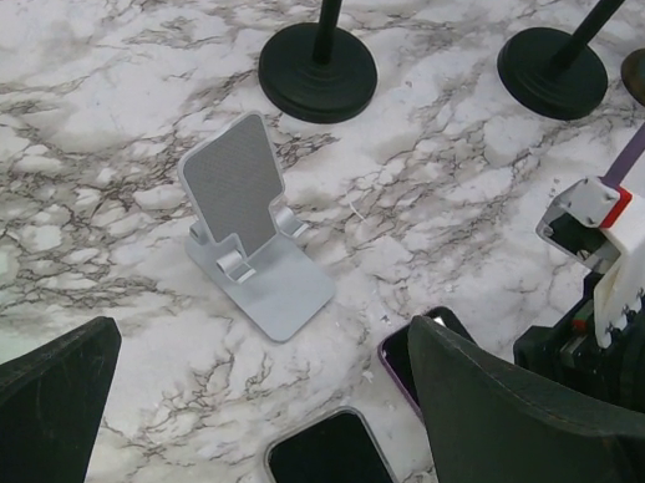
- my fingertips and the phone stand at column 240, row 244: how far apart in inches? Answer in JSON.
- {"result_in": 7.1}
